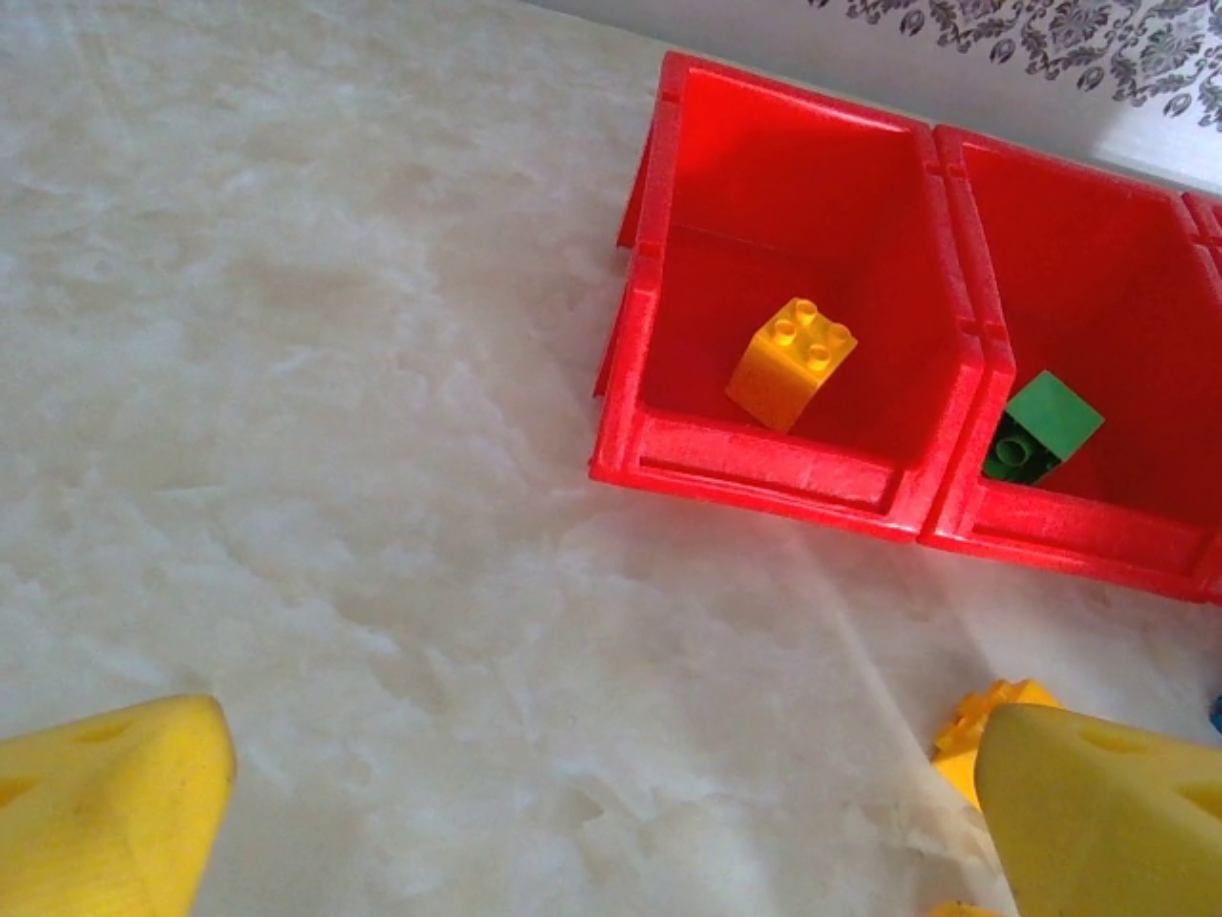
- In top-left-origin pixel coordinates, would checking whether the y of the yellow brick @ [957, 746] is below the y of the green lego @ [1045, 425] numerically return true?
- no
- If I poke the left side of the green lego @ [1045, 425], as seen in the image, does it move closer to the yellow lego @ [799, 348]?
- no
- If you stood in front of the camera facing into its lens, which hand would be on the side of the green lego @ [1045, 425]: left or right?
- left
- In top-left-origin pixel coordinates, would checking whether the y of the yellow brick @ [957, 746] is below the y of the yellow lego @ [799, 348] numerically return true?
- no
